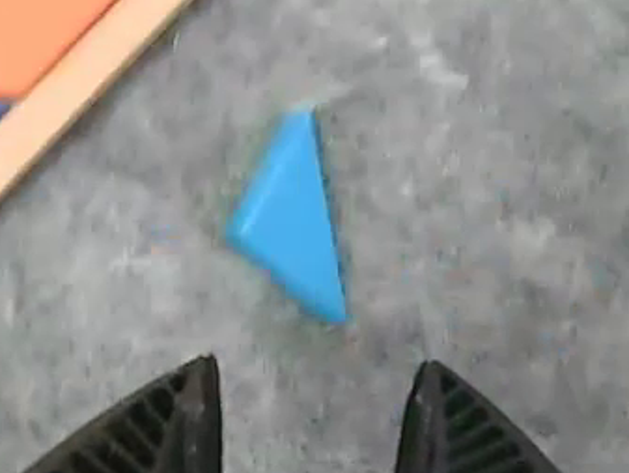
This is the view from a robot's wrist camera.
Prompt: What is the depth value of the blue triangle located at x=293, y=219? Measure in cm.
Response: around 18.3 cm

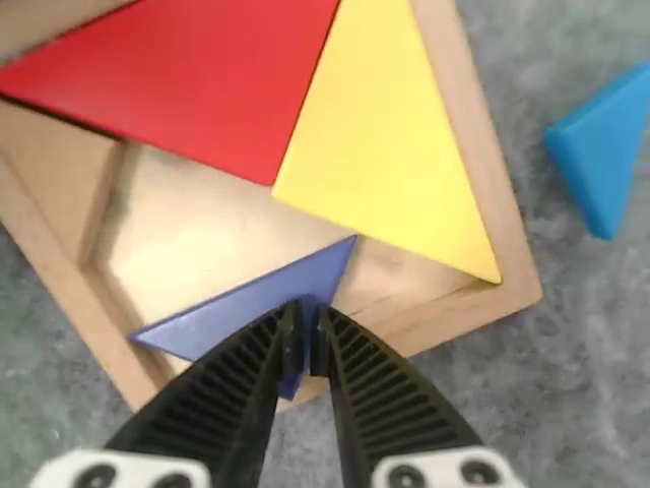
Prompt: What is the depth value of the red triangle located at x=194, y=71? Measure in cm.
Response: around 10.7 cm

